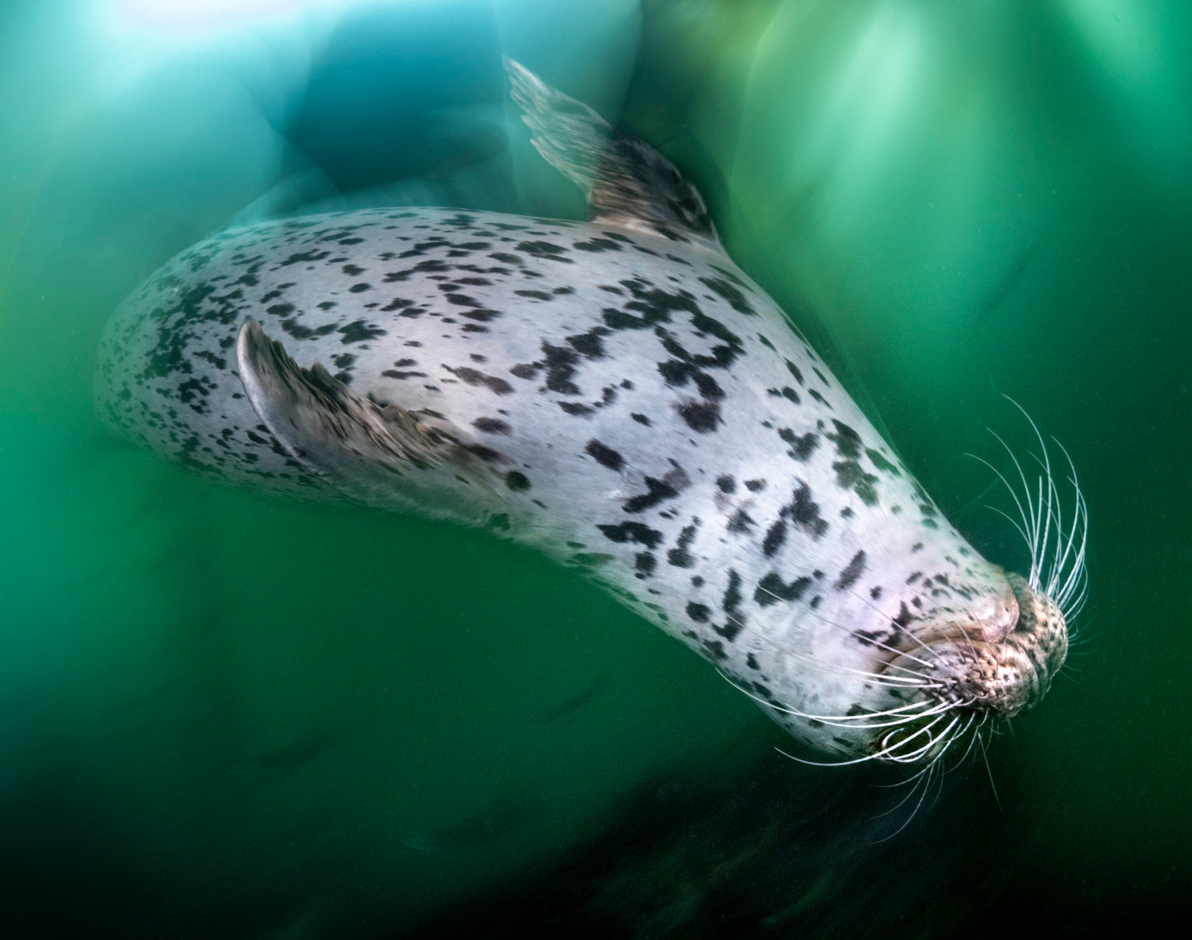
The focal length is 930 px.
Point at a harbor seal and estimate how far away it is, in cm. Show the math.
Pixel: (605, 434)
Edge pixels: (190, 248), (1062, 642)
Apparent size = sqrt((1062 - 190)**2 + (642 - 248)**2) = 957 px
Actual size ~ 100.0 cm
Depth = focal length * actual size / apparent size = 930 * 100.0 / 957 = 97.2 cm
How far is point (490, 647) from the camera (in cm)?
115.7
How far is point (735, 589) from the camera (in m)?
0.960
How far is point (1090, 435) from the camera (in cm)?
126.1
